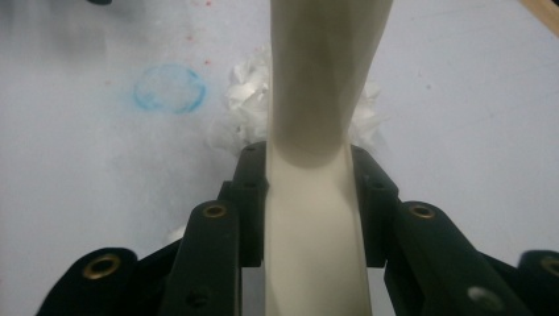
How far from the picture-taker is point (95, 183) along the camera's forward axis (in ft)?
0.544

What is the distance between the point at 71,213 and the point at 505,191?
0.920 feet

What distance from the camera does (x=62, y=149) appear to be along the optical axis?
173 millimetres

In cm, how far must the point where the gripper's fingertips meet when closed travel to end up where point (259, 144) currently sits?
2.1

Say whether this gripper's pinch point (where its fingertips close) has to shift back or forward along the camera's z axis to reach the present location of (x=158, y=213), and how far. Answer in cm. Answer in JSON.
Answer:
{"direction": "forward", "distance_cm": 5.1}

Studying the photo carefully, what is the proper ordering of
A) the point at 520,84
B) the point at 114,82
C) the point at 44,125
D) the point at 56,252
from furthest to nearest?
1. the point at 520,84
2. the point at 114,82
3. the point at 44,125
4. the point at 56,252

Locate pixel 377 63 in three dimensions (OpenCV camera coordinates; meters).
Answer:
(0.084, -0.080, 0.244)

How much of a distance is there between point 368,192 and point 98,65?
8.36 inches

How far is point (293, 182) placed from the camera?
0.089m

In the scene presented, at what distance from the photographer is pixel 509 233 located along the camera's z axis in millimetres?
189

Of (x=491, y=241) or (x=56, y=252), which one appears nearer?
(x=56, y=252)

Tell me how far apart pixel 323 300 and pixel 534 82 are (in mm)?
313

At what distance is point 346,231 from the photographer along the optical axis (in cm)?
8.0

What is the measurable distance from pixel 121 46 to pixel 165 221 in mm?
142

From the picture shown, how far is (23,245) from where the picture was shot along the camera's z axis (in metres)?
0.147

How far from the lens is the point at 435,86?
0.242 m

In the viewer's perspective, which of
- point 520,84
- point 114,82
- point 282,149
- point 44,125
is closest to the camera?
point 282,149

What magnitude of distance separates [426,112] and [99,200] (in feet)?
0.776

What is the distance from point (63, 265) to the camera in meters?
0.146

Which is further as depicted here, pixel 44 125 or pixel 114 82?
pixel 114 82

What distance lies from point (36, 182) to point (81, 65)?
8.9 centimetres

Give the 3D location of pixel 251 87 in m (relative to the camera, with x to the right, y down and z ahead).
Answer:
(-0.020, -0.051, 0.209)

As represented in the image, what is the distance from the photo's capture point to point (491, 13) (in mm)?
303

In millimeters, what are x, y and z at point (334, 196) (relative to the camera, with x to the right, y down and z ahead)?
(17, 12, 86)

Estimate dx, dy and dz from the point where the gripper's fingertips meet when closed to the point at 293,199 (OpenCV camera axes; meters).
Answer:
(-0.005, 0.006, -0.027)

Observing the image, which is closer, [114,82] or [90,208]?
[90,208]

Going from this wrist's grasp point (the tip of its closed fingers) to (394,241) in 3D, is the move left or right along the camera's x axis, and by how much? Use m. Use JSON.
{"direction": "right", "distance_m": 0.021}
